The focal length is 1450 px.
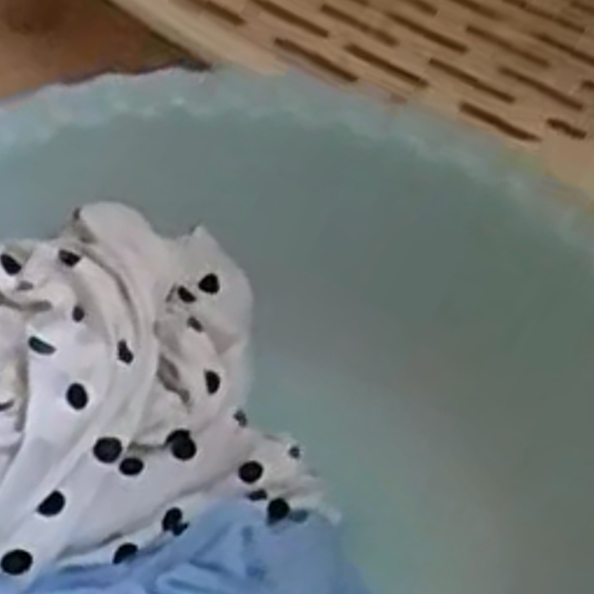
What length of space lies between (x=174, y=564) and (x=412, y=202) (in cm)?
21.4

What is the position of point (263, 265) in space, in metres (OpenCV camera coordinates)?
(-0.016, -0.014, 0.679)

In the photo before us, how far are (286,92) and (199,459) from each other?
7.04 inches

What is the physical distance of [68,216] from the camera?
64.7 cm

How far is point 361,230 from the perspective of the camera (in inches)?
26.45

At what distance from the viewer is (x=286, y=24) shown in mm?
782

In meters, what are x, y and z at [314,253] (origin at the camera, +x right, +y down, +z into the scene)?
(0.008, -0.020, 0.677)

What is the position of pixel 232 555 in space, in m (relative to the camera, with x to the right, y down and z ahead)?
(-0.024, 0.099, 0.547)

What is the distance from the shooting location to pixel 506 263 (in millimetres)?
656

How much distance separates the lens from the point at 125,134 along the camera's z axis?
0.665 meters

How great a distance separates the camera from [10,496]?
0.547 metres

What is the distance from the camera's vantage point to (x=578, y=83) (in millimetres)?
788

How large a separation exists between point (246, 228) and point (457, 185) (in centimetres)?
9.8

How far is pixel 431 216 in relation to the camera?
2.179 ft

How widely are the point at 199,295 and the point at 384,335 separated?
0.286 feet

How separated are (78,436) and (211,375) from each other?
0.254 feet

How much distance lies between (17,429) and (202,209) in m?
0.169

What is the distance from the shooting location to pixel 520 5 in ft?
2.815
